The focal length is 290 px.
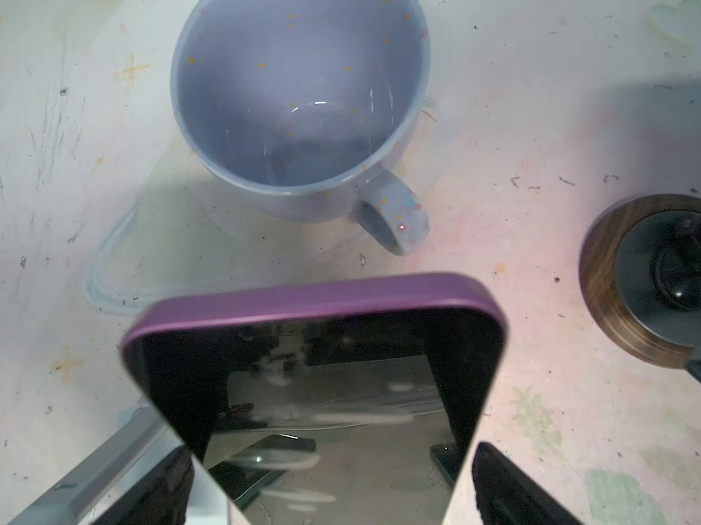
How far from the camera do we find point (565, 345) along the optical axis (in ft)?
0.588

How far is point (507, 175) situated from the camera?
0.203m

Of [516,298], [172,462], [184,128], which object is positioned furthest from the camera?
[516,298]

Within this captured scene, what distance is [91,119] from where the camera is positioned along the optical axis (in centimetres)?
23.0

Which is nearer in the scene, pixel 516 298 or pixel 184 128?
pixel 184 128

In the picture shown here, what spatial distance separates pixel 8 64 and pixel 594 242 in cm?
46.5

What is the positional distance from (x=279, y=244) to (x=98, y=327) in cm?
14.0

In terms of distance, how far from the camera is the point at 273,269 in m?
0.196

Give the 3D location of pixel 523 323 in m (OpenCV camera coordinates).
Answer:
(0.103, 0.035, 0.183)

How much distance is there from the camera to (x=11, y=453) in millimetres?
177

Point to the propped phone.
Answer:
[312,359]

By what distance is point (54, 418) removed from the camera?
0.181 meters

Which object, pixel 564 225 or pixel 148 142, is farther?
pixel 148 142

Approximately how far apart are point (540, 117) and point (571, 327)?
12.8 centimetres

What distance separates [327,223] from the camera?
201mm

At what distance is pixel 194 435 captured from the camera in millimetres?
65

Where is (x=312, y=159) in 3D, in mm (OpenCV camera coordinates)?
(-27, -63, 202)

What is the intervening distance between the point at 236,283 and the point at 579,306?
0.214 meters
